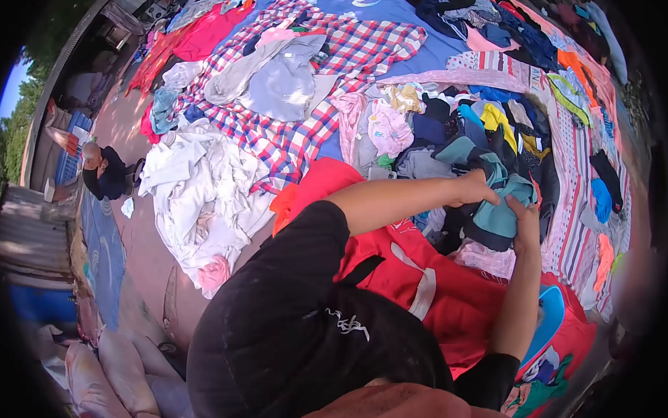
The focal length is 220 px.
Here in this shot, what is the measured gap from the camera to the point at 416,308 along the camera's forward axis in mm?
462

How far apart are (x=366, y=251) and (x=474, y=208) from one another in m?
0.253

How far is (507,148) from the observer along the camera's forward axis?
0.633m

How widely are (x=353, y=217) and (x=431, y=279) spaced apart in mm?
348

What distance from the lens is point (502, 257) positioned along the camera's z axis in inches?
23.33

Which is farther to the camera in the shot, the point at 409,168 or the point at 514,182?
the point at 409,168

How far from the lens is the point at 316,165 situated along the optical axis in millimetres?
490

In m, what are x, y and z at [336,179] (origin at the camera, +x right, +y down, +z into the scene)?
(0.006, -0.060, 0.451)

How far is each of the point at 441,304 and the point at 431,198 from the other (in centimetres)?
27.5

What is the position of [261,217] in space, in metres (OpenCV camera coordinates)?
(-0.360, 0.047, 1.062)

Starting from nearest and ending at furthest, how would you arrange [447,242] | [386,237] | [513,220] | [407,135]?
[513,220] → [386,237] → [447,242] → [407,135]

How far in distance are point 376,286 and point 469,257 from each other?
35.3 centimetres

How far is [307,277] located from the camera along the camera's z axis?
0.853ft

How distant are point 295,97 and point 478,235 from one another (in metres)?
1.063

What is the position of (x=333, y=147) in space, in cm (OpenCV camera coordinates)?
(-0.1, -28.3, 99.2)

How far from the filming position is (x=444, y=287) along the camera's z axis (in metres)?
0.501

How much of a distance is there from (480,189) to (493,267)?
43.0 centimetres

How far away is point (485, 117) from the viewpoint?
697 mm

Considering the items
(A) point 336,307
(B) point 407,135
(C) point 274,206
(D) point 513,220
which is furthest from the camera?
(C) point 274,206

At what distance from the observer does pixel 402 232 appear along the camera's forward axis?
58.9cm

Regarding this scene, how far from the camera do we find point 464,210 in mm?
413

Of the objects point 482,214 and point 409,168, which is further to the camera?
point 409,168

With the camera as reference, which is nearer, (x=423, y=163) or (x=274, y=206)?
(x=423, y=163)
